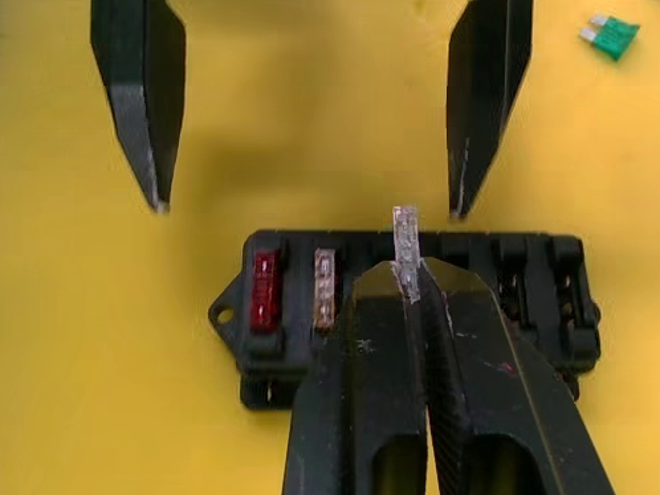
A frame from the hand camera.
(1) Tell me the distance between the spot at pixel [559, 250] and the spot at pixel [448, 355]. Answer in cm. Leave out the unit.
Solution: 8.9
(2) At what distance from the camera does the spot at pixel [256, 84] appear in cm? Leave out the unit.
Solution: 18.2
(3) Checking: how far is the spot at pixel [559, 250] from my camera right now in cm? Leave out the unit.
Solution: 14.2
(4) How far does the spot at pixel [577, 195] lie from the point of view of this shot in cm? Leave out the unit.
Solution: 16.9
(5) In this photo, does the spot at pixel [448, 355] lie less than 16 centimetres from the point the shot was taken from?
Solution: yes
